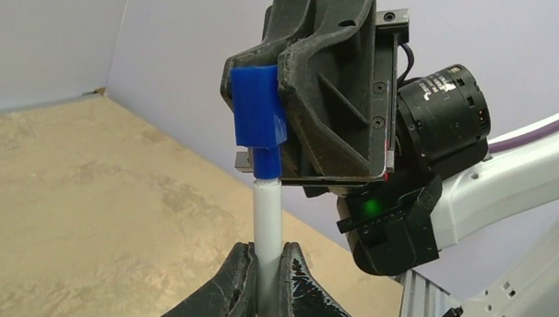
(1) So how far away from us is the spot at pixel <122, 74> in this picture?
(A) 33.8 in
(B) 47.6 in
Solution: A
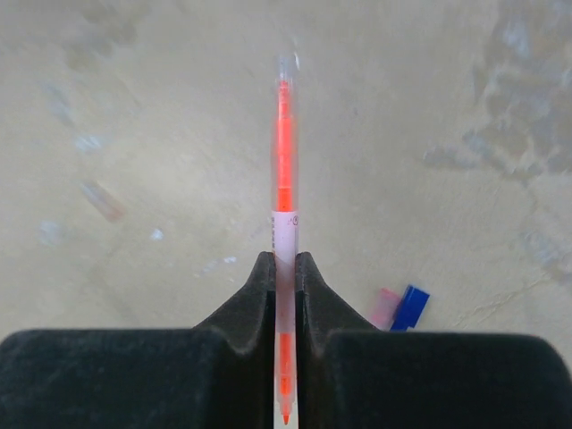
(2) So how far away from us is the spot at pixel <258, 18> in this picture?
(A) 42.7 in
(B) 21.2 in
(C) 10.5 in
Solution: C
